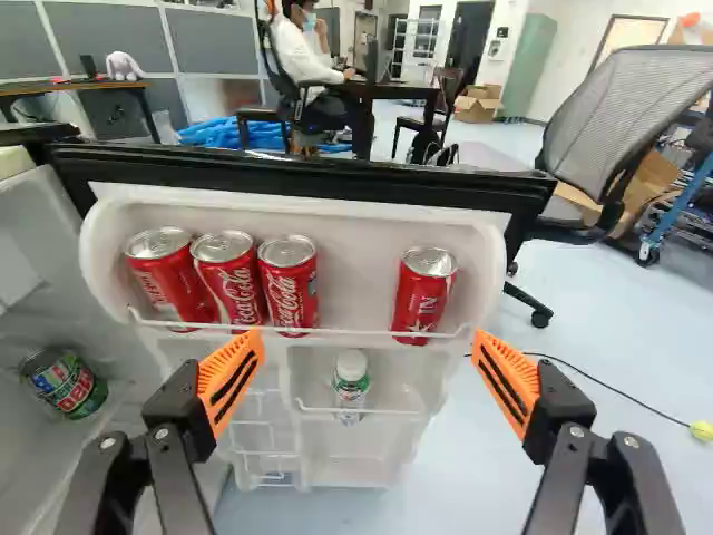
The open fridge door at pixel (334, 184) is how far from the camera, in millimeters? 248 mm.
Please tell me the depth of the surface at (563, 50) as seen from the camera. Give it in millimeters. 5011 mm.
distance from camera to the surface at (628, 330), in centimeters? 125.7 cm.
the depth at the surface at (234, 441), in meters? 0.472 m.
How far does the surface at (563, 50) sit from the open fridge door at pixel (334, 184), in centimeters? 749.4 cm.
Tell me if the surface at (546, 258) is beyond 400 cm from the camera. No.
